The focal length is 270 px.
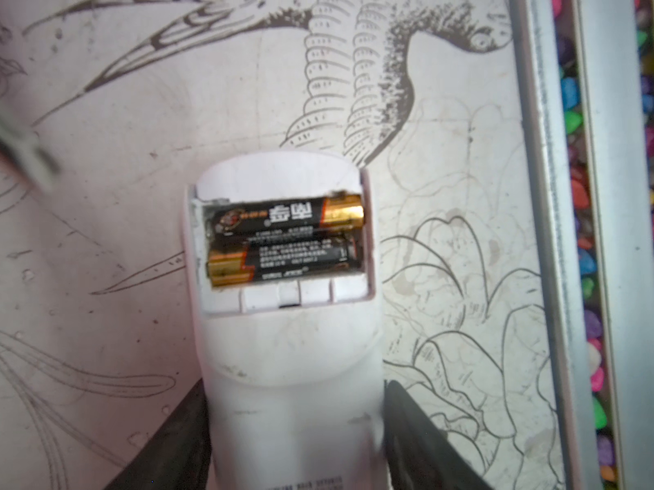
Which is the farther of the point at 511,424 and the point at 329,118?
the point at 511,424

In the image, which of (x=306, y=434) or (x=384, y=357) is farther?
(x=384, y=357)

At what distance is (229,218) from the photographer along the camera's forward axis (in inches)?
2.90

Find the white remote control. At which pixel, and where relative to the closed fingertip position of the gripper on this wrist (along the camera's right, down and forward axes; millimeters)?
(290, 360), offset (1, -19, -18)

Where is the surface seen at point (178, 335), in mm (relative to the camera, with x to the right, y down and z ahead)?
(-52, 29, 91)

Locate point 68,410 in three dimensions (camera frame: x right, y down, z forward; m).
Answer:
(-0.089, 0.054, 0.087)

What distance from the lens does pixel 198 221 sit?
0.073m

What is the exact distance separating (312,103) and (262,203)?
4.0 cm

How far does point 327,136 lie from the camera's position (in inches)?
3.66

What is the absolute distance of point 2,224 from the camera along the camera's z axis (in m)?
0.078

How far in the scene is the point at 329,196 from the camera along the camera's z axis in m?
0.079

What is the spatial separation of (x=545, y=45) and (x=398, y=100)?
0.054m

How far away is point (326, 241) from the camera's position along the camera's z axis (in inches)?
3.10

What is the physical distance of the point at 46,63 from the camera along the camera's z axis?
2.99 inches

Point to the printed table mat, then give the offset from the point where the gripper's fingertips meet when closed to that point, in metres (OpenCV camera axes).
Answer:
(91, 254), offset (-0.067, -0.046, -0.011)

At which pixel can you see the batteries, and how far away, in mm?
(284, 242), 76 mm

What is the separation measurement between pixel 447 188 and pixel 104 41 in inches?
4.77

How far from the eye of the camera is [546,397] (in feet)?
0.385

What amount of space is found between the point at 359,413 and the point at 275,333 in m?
0.035
